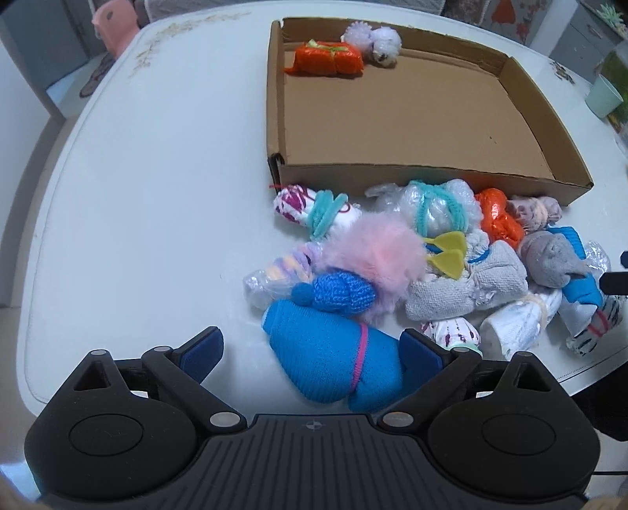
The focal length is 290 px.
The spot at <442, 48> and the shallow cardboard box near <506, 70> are 4 inches apart.
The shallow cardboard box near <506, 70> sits 10 inches from the camera.
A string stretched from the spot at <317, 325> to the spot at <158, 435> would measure 4 inches.
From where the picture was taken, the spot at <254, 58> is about 11 inches away.
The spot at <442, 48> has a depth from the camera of 10 inches.
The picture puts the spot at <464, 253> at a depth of 6 inches.
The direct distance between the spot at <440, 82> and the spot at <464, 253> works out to 10 inches.
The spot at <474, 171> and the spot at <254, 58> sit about 11 inches from each other.
